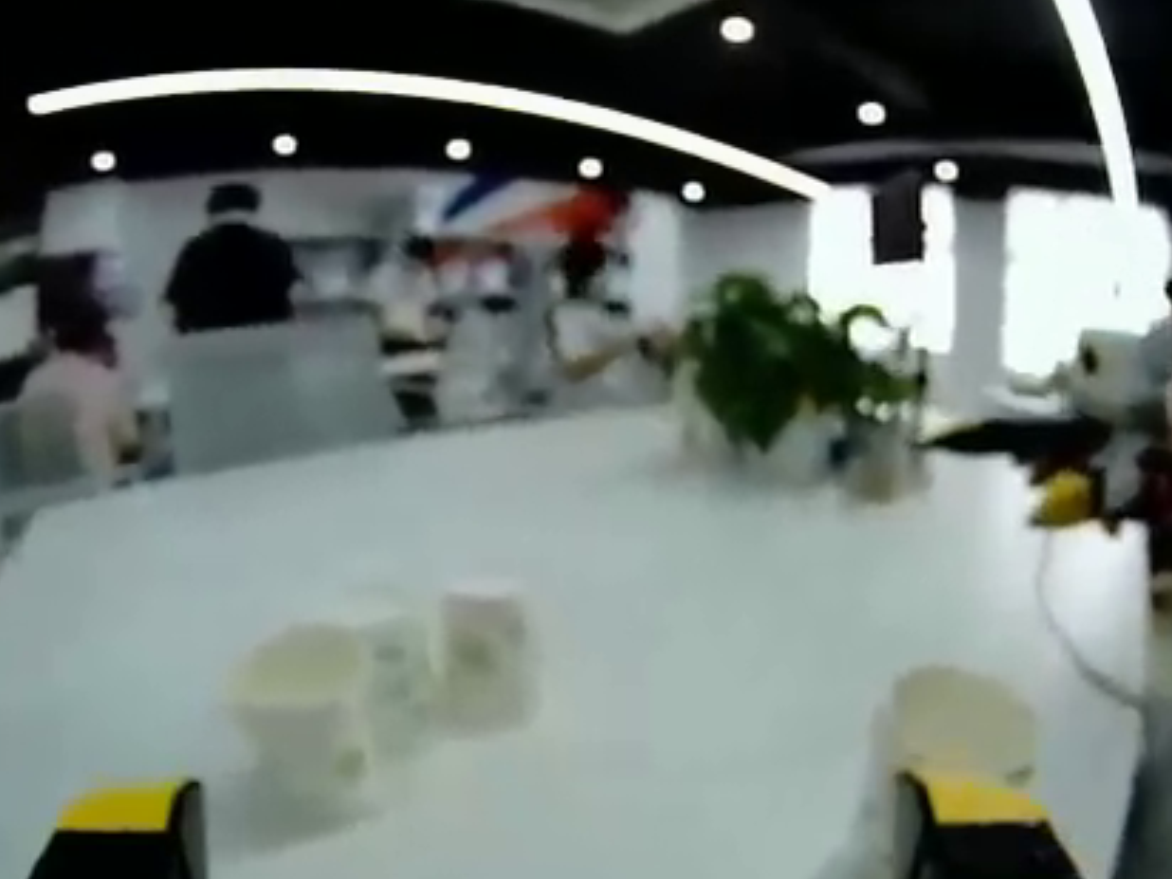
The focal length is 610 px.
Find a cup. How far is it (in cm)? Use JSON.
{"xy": [487, 638], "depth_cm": 33.1}
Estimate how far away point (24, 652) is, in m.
0.387
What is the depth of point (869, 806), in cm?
21.3
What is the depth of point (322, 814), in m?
0.272
